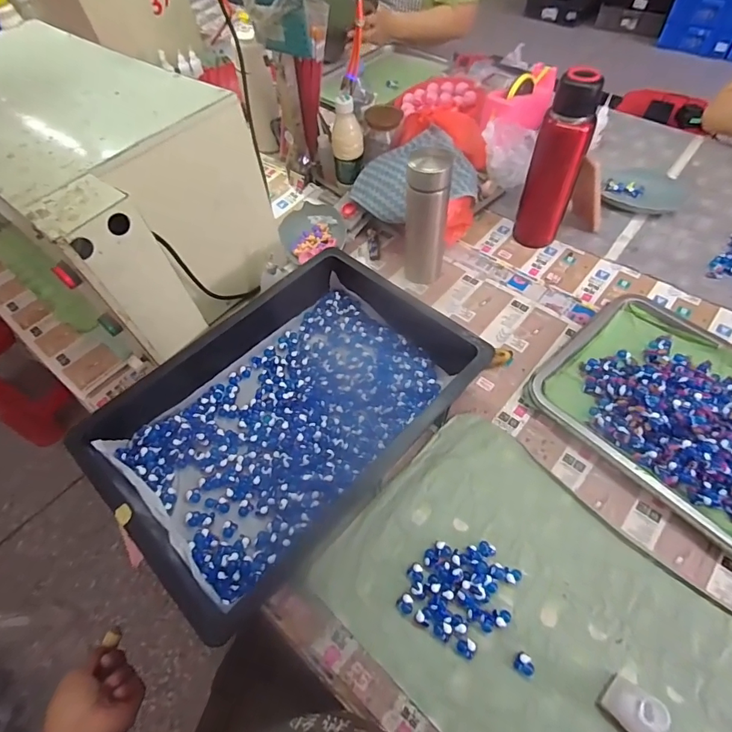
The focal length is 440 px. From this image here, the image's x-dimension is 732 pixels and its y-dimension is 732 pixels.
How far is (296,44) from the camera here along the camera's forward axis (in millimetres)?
699

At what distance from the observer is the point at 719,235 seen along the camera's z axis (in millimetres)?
773

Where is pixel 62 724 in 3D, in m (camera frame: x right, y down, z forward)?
(-0.293, 0.345, 0.422)

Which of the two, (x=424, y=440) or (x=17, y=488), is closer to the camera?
(x=424, y=440)

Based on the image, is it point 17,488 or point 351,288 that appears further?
point 17,488

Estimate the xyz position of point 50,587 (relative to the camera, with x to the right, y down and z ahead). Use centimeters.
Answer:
(-86.9, 60.9, 120.5)

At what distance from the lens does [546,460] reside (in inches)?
22.36

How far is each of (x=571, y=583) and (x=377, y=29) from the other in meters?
1.348

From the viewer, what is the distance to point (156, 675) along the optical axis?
1071 mm

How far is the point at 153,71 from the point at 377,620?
0.766 m

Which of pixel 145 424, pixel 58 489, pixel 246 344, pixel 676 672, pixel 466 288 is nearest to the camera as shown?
pixel 676 672

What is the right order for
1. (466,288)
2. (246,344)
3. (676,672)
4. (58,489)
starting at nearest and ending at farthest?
(676,672) < (246,344) < (466,288) < (58,489)

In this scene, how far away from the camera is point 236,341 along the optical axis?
0.644m

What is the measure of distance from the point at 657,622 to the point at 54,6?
1829 mm

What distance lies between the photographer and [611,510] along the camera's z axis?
1.743 feet

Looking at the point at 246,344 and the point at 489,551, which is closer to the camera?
the point at 489,551

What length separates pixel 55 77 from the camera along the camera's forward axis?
0.602 meters

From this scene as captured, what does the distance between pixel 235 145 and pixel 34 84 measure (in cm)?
28.6

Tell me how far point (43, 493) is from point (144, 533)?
4.001 feet

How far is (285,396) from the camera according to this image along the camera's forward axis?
0.628 m

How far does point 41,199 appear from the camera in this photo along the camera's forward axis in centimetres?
45.1

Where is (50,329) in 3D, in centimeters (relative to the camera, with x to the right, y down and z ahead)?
(-53.6, -6.2, 74.4)

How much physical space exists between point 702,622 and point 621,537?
0.102 m
